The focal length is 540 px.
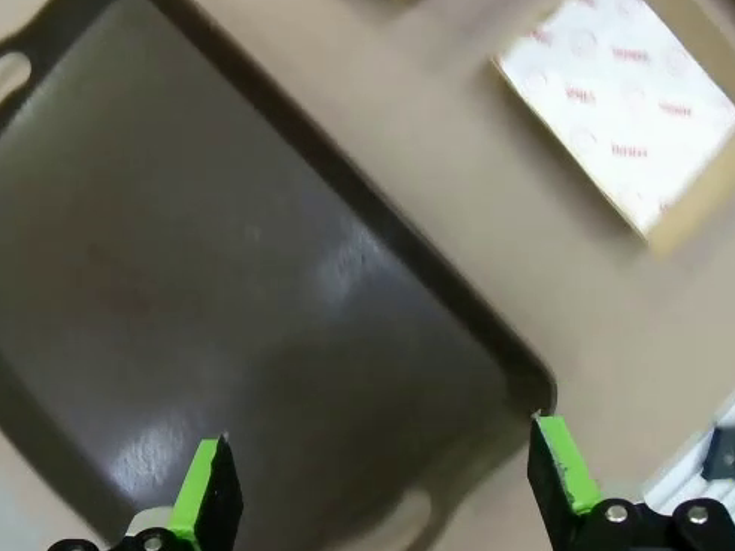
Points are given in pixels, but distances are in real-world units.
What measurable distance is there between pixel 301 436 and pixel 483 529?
0.131m

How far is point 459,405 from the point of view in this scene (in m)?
0.303

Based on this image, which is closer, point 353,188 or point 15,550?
point 353,188

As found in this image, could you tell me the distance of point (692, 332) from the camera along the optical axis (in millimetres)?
297

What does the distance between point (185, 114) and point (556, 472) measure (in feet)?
0.889

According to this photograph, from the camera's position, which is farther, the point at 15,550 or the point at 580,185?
the point at 15,550

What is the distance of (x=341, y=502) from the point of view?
1.027 feet

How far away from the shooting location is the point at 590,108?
0.286 metres

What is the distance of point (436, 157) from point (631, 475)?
0.238 meters

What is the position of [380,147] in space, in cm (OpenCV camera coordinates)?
(0.7, -7.1, 29.3)

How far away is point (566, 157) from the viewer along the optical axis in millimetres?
290

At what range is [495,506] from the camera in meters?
0.312

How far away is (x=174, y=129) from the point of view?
29.3 cm

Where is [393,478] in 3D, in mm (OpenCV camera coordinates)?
(16, 122, 310)

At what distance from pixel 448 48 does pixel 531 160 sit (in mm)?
79

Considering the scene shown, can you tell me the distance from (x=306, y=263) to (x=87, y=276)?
140 millimetres

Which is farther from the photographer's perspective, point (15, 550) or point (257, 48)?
point (15, 550)

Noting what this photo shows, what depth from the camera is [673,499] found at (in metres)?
0.452

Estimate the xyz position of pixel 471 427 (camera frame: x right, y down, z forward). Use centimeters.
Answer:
(6.0, 8.9, 30.3)

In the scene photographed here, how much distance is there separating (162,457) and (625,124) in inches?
13.81

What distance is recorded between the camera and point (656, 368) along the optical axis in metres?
0.300
